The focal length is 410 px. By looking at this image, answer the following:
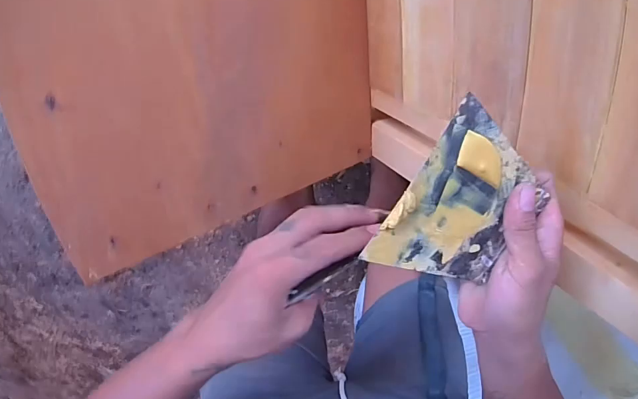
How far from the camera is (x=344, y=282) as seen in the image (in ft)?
4.38

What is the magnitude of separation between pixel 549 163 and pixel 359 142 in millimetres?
260

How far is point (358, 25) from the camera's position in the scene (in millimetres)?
421

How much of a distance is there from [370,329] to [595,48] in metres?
0.43

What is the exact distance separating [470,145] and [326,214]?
0.343ft

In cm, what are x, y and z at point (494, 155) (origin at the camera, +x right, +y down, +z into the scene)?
(10.3, -2.4, 22.3)

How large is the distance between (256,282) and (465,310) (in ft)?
0.47

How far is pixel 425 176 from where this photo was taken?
0.720 feet

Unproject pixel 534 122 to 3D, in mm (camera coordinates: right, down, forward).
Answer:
(172, -58, 289)

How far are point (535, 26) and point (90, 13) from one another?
35.5cm

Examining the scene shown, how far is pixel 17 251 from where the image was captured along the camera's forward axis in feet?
3.82

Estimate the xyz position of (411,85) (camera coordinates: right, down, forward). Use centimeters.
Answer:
(9.7, -11.7, 40.6)

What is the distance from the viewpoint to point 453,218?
0.768 feet

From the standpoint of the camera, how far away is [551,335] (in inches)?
25.98

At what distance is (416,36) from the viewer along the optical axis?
367 mm

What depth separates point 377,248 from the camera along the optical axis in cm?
23.3

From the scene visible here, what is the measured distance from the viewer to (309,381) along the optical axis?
478 millimetres
